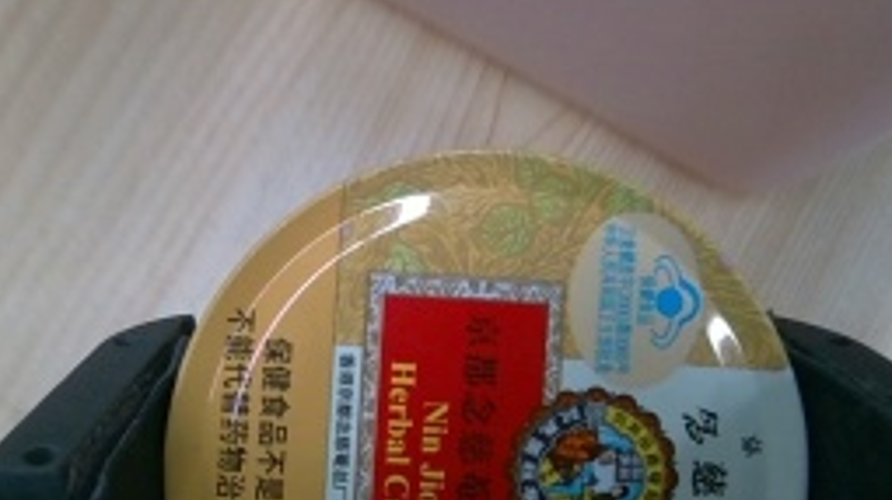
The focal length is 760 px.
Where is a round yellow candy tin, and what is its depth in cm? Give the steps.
Pixel: (487, 428)
Opposite edges: (169, 444), (802, 444)
Apparent size = 802 - 169 = 633 px
Real size ~ 6.4 cm
Distance = focal length * real size / apparent size = 760 * 6.4 / 633 = 7.7 cm
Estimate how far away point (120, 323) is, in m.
0.198
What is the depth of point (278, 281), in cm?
7.7
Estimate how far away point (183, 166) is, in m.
0.202
